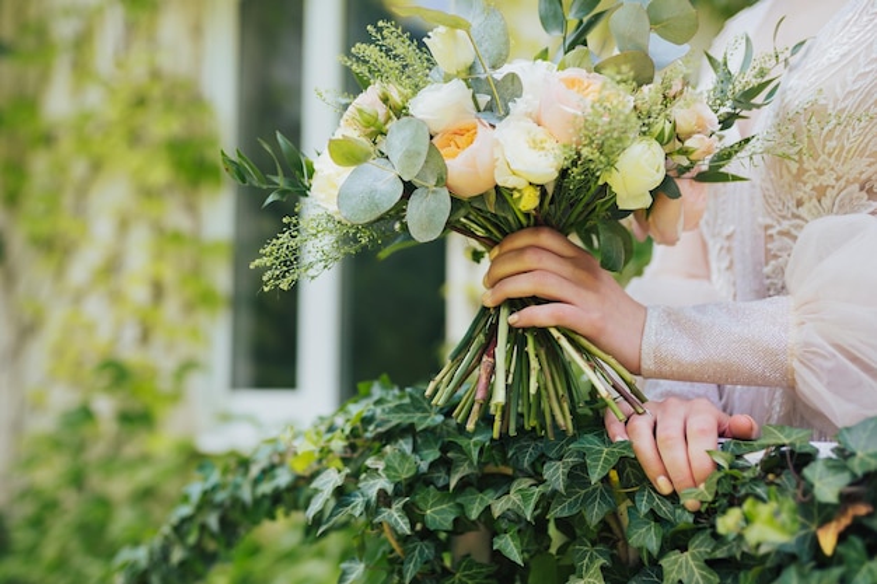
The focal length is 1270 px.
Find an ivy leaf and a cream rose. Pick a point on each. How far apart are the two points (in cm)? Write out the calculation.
Ivy leaf: at (583, 499), depth ≈ 92.6 cm
Cream rose: at (467, 157), depth ≈ 90.9 cm
Gap in the image plane ≈ 26.2 cm
Depth gap = 92.6 - 90.9 = 1.7 cm
Distance = √(gap in the image plane² + depth gap²) = √(26.2² + 1.7²) = 26.3 cm
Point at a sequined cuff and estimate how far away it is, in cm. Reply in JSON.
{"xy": [719, 343], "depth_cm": 98.8}
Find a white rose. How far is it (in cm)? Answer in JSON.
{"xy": [636, 174], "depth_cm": 90.5}
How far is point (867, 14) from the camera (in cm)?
103.3
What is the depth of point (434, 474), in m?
1.00
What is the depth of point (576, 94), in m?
0.91
